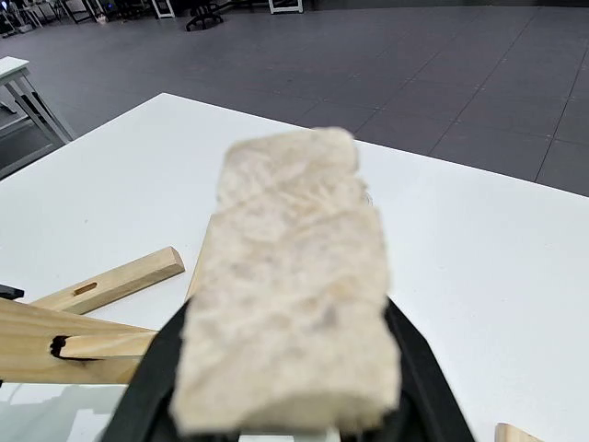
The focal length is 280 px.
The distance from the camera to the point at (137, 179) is 47.9 cm.
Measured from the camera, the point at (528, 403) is 19.1 cm away.
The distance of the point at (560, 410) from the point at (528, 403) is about 2.0 cm.
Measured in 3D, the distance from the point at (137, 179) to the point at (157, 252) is 22.9 cm.
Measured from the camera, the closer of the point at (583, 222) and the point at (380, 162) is the point at (583, 222).
